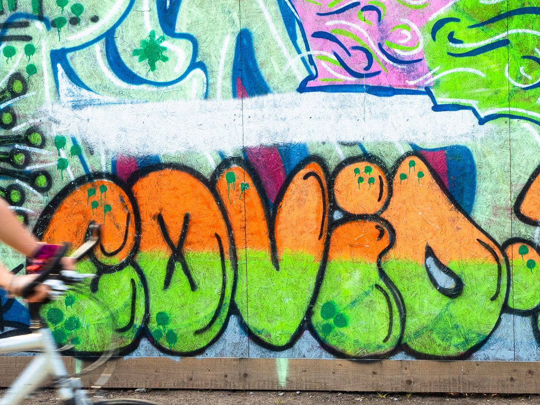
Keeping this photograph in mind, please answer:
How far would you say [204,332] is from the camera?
17.6ft

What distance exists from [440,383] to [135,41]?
2.53 metres

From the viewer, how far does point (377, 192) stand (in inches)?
206

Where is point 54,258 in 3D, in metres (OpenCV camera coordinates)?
(-0.59, 0.15, 2.62)

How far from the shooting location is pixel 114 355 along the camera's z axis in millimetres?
5305

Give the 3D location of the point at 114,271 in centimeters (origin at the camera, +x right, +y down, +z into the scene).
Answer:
(-87, 38, 534)

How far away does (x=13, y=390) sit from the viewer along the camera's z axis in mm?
2809

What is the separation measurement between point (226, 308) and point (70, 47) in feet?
5.54

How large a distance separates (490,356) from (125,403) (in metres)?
2.99

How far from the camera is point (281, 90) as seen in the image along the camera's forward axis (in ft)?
17.1

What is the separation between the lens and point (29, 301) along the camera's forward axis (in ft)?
8.50

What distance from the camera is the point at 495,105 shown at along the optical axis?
203 inches

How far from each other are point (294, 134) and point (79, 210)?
1271mm

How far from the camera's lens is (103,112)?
17.3ft

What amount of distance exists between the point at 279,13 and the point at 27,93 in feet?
4.82

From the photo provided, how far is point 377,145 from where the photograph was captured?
5.21 m

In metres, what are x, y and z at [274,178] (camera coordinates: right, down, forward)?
(0.03, -0.14, 5.25)

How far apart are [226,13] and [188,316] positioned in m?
1.69
